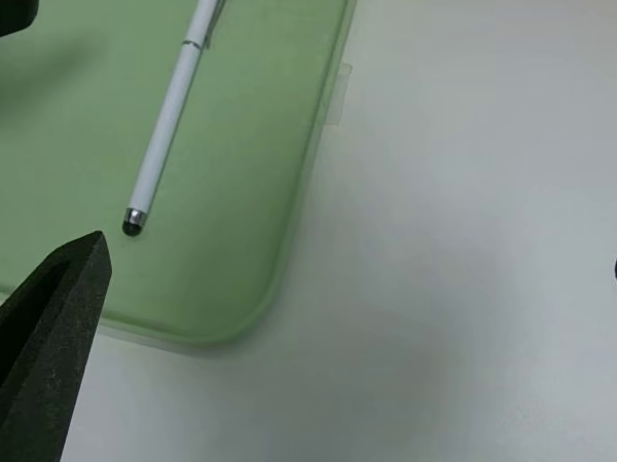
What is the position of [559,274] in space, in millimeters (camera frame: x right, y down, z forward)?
(98, 17, 261)

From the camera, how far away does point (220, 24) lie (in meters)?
0.322

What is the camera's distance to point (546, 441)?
0.788ft

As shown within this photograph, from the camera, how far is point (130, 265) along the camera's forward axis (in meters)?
0.287

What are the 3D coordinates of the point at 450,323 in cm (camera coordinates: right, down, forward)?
(5.6, 3.7, 26.0)

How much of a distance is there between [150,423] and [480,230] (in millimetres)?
155

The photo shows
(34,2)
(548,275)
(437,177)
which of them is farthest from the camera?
(437,177)

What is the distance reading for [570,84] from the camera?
11.31 inches

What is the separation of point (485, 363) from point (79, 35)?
0.805ft

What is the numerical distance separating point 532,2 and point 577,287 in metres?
0.131

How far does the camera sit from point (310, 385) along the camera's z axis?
0.260 meters

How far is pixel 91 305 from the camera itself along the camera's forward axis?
110 mm

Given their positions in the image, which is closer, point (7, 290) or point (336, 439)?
point (336, 439)

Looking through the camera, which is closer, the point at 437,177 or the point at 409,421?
the point at 409,421

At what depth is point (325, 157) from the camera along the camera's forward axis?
0.959ft

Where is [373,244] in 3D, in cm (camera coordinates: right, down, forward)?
(2.7, 0.6, 27.6)

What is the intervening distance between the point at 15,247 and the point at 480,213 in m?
0.204

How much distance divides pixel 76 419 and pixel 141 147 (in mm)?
123

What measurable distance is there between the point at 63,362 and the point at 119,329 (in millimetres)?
190

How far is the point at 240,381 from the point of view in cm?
26.5

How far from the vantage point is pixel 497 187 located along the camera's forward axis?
10.89 inches

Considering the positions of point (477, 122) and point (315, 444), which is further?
point (477, 122)

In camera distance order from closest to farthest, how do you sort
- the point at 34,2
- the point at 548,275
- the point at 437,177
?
the point at 34,2
the point at 548,275
the point at 437,177
